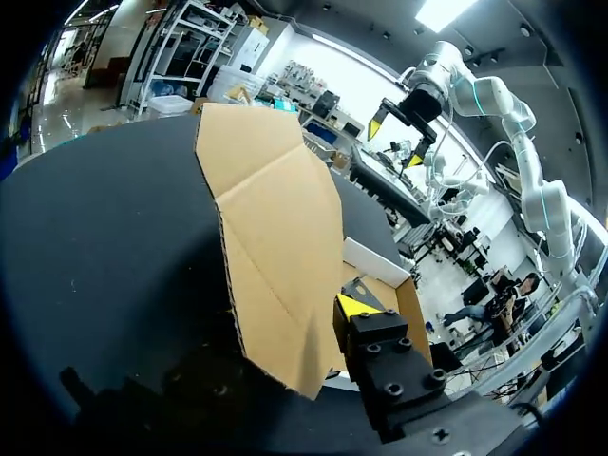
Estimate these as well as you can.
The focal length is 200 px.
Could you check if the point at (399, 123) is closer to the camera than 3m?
No
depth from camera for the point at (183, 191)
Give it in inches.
9.0in
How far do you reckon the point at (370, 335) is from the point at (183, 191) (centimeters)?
26.0cm
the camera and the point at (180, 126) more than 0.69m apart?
No
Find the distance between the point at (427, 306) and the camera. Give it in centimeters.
196.3cm
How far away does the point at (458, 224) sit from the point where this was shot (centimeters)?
450.9cm
